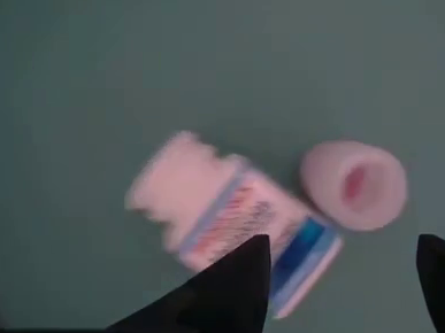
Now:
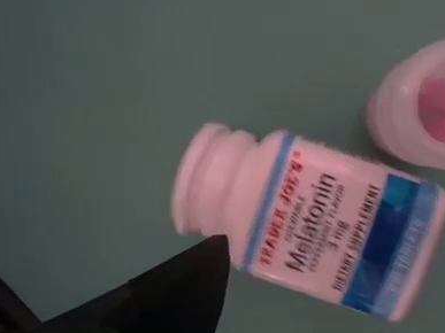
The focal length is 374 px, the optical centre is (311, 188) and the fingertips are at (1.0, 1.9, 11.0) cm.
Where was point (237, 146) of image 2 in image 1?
[204, 156]
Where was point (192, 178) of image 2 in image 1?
[161, 171]
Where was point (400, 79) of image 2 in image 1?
[337, 162]
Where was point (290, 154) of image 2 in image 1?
[243, 179]
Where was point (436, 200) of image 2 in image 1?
[332, 242]
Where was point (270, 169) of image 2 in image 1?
[225, 183]
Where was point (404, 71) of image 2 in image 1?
[340, 158]
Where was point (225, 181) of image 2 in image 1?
[187, 180]
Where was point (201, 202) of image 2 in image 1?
[163, 192]
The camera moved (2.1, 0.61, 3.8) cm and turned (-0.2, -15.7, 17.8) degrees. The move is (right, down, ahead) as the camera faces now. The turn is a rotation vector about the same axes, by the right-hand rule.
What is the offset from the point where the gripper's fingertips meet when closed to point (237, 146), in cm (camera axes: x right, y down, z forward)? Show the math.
Same point in image 1: (204, 156)
Lens distortion: small
Without the rotation = (204, 156) rotated by (0.2, 15.7, -17.8) degrees = (303, 173)
Disparity in x = 303 − 237 = 66 px
Pixels from centre = 303 − 311 = -8 px
Depth = (focal length × move right − pixels from centre × move ahead) ÷ disparity = (374 × 2.1 − (-8) × 3.8) ÷ 66 = (785.4 − (-30.4)) ÷ 66 = 815.8 ÷ 66 = 12.4 cm
Right of the camera = (x − centre x) × depth ÷ focal length = (237 − 311) × 12.4 ÷ 374 = -2.5 cm
Down from the camera = (y − centre y) × depth ÷ focal length = (146 − 188) × 12.4 ÷ 374 = -1.4 cm
From the fingertips = (right, down, depth) − fingertips = (-2.5, -1.4, 12.4) − (1.0, 1.9, 11.0) = (-3.5, -3.3, 1.4) cm
If I closed now, would that point be between the fingertips? no
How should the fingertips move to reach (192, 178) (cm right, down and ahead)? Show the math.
Same point in image 1: (161, 171)
Lens distortion: small
Without the rotation = (161, 171) rotated by (0.2, 15.7, -17.8) degrees = (271, 199)
Disparity in x = 271 − 192 = 79 px
Pixels from centre = 271 − 311 = -40 px
Depth = (focal length × move right − pixels from centre × move ahead) ÷ disparity = (374 × 2.1 − (-40) × 3.8) ÷ 79 = (785.4 − (-152)) ÷ 79 = 937.4 ÷ 79 = 11.9 cm
Right of the camera = (x − centre x) × depth ÷ focal length = (192 − 311) × 11.9 ÷ 374 = -3.8 cm
Down from the camera = (y − centre y) × depth ÷ focal length = (178 − 188) × 11.9 ÷ 374 = -0.3 cm
From the fingertips = (right, down, depth) − fingertips = (-3.8, -0.3, 11.9) − (1.0, 1.9, 11.0) = (-4.8, -2.2, 0.9) cm
If I closed now, would that point be between the fingertips? no
